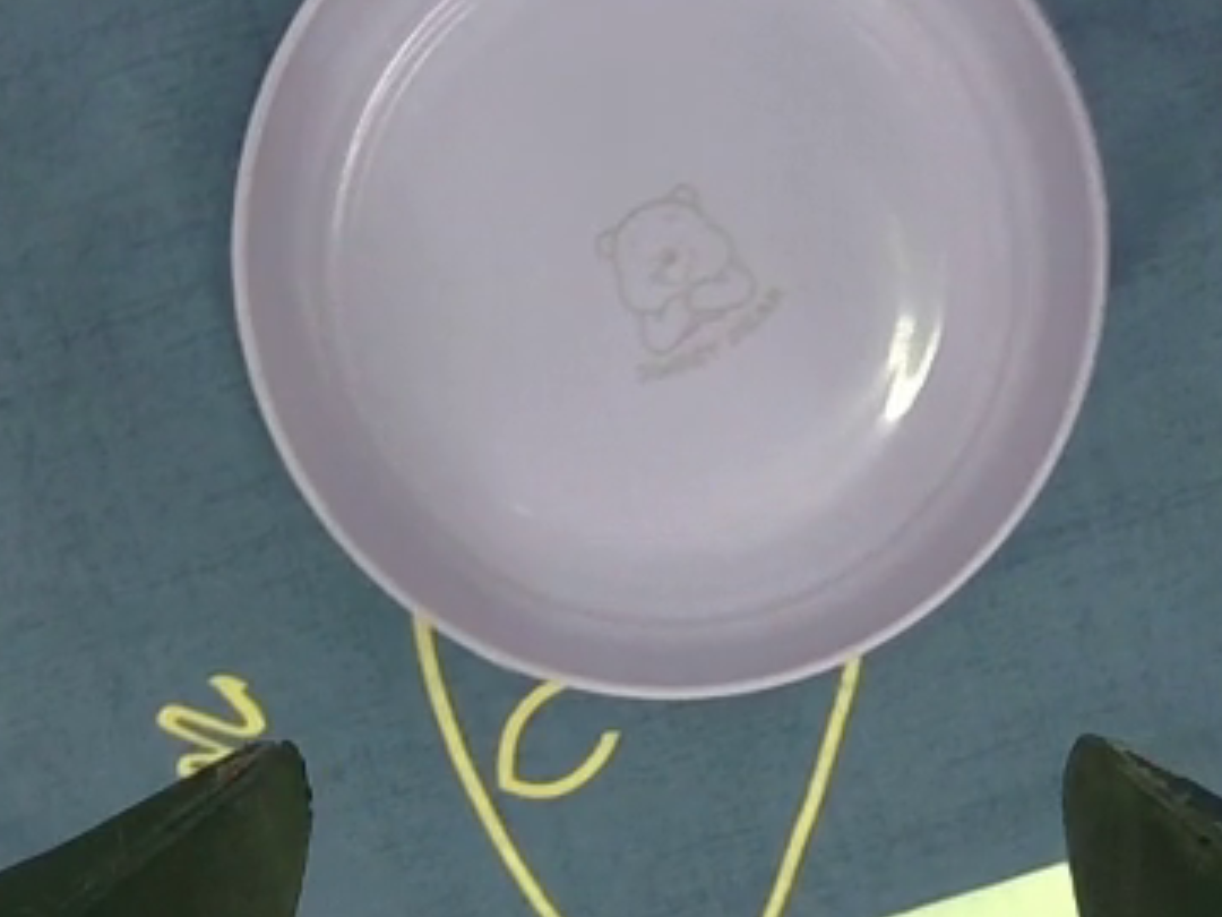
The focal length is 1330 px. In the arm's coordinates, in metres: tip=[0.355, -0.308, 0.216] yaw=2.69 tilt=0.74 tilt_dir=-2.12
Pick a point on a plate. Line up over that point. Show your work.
Plate: at (673, 249)
Where the gripper would land: (622, 585)
Error right in the image ≈ 0.014 m
Error up in the image ≈ 0.082 m
Image right, in the arm's axes = (cos(yaw), sin(yaw)) = (cos(2.69), sin(2.69)) = (-0.900, 0.436)
Image up, in the arm's axes = (-sin(yaw), cos(yaw)) = (-0.436, -0.900)
Move = error right * image right + error up * image up = 0.014 * (-0.900, 0.436) + 0.082 * (-0.436, -0.900) = (-0.048, -0.068) m
New position = tip + move = (0.355, -0.308) + (-0.048, -0.068) = (0.307, -0.376) m
Length of the move = sqrt((-0.048)^2 + (-0.068)^2) = 0.083 m
Already lined up (within 0.02 m)? 0.083 >= 0.02, so no
